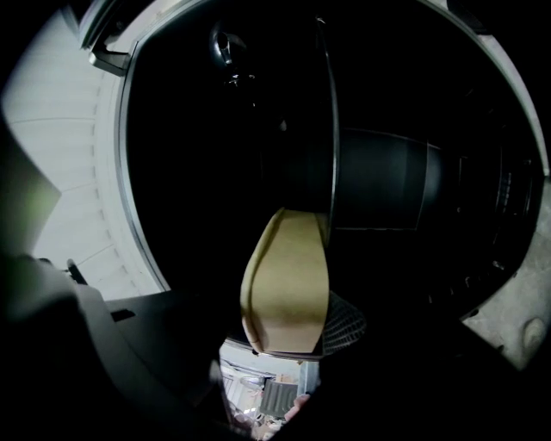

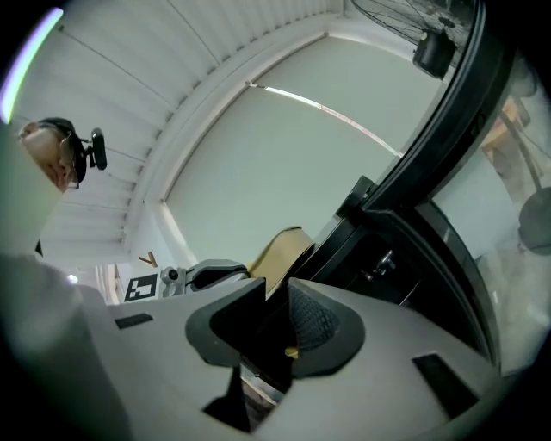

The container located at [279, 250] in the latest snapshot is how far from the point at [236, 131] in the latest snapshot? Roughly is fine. 127 cm
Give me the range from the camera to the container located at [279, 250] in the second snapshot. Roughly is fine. 20 cm
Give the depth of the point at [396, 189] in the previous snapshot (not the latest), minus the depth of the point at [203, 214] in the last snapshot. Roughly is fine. -78 cm
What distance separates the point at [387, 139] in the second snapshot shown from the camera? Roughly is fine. 71 cm
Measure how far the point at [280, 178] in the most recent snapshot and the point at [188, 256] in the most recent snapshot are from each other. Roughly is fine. 106 cm
